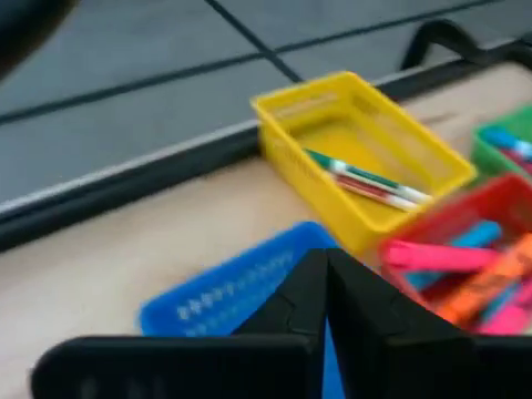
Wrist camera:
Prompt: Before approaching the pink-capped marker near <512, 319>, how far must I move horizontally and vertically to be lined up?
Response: 4.8 inches right and 3.4 inches down in the gripper's frame.

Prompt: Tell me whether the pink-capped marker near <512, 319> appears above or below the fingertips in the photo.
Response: The pink-capped marker near <512, 319> appears below the fingertips in the photo.

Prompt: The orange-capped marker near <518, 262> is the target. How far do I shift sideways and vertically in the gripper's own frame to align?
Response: Aligning the claw with the orange-capped marker near <518, 262> in the gripper's own frame takes 5.7 inches right and 2.7 inches down.

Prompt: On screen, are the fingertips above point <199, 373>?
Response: Yes.

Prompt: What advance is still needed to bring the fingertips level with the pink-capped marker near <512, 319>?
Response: Close to 3.3 inches.

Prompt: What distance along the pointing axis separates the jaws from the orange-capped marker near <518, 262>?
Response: I'd say 4.9 inches.

